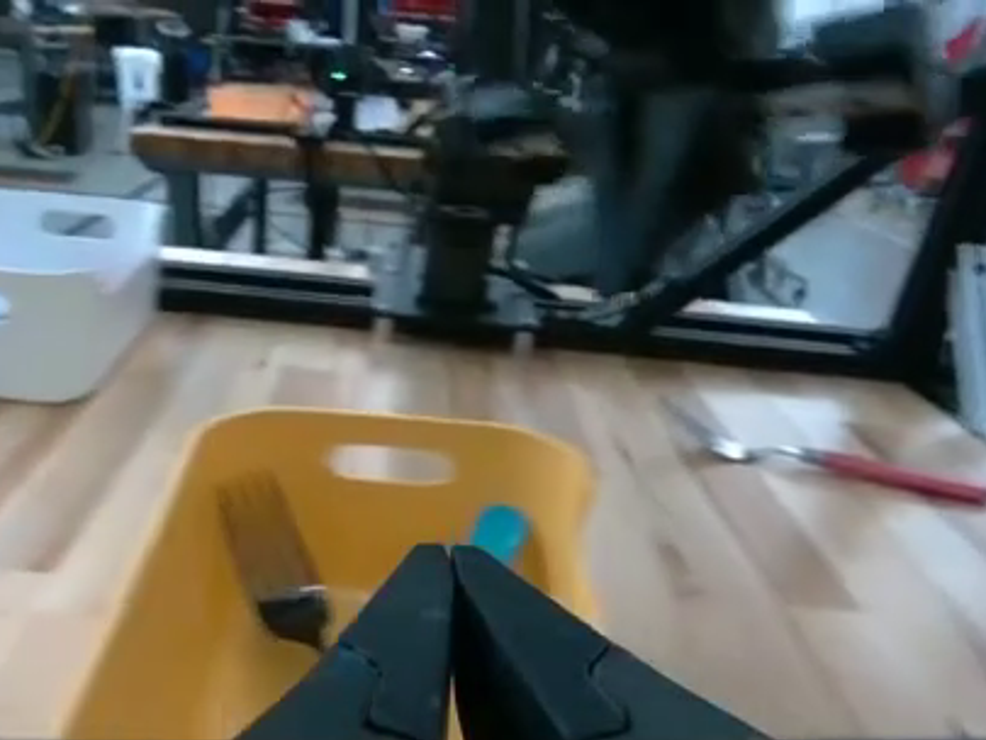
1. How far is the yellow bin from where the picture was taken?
256 mm
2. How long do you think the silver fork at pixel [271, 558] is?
70 mm
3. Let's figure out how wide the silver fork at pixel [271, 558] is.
27 mm
